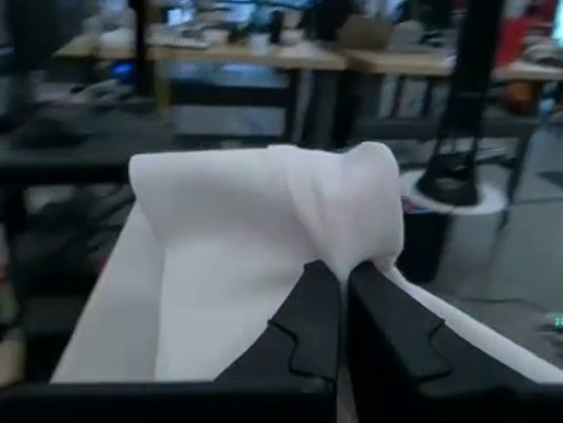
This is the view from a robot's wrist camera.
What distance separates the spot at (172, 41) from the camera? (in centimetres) 215.9
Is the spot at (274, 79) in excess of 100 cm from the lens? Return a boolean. True
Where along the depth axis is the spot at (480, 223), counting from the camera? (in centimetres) 285.5
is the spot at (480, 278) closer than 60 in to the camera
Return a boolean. False
